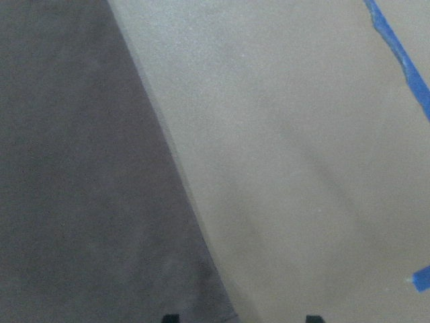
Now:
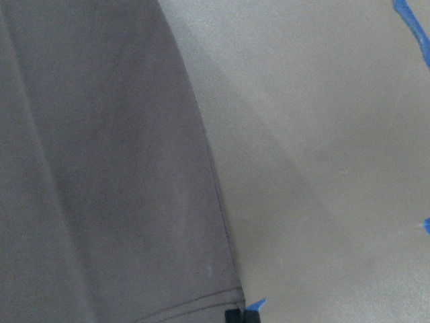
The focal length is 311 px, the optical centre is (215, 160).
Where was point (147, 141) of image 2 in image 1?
[76, 161]
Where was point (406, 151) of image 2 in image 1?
[390, 188]
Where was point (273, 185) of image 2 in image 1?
[231, 223]
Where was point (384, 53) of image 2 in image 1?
[363, 74]
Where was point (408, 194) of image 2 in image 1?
[393, 241]
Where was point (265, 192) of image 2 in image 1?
[221, 231]
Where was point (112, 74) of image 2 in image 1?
[42, 78]
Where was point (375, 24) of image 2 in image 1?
[353, 42]
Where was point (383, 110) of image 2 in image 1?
[362, 139]
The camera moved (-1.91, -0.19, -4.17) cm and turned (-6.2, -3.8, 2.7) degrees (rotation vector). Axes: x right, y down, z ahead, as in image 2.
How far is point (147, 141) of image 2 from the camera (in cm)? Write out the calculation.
In image 1: (76, 161)
Lens distortion: small
With the camera's turn undone = (76, 161) rotated by (6.2, 3.8, -2.7) degrees = (99, 134)
Shift in x = 99 - 147 = -48 px
Pixels from centre = 99 - 215 = -116 px
Depth = (focal length · move right - pixels from centre · move ahead) / shift = (311 · (-1.91) - (-116) · (-4.17)) / (-48) = (-594.01 - 483.72) / (-48) = -1077.73 / (-48) = 22.5 cm
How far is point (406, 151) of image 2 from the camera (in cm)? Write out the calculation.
In image 1: (390, 188)
Lens distortion: small
With the camera's turn undone = (390, 188) rotated by (6.2, 3.8, -2.7) degrees = (418, 146)
Shift in x = 418 - 406 = 12 px
Pixels from centre = 418 - 215 = 203 px
Depth = (focal length · move right - pixels from centre · move ahead) / shift = (311 · (-1.91) - 203 · (-4.17)) / 12 = (-594.01 - (-846.51)) / 12 = 252.5 / 12 = 21.0 cm
